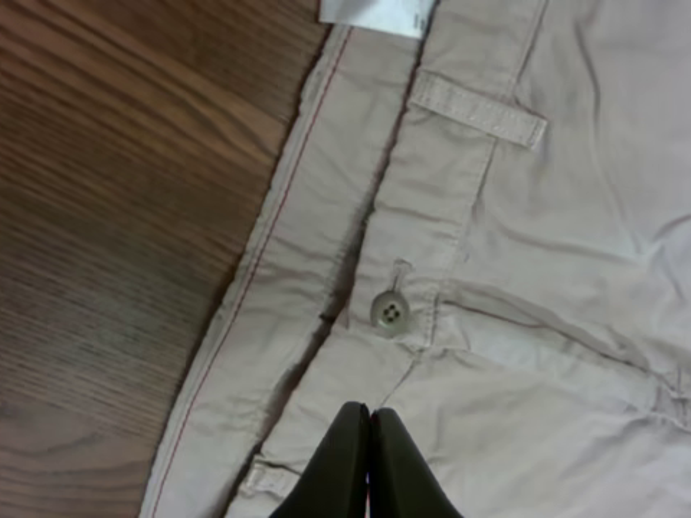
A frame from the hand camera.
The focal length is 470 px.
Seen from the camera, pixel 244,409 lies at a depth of 22 cm.
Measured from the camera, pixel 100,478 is 23 cm away.
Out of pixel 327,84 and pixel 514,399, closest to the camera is pixel 327,84.
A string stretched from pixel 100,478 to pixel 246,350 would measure 10 cm.
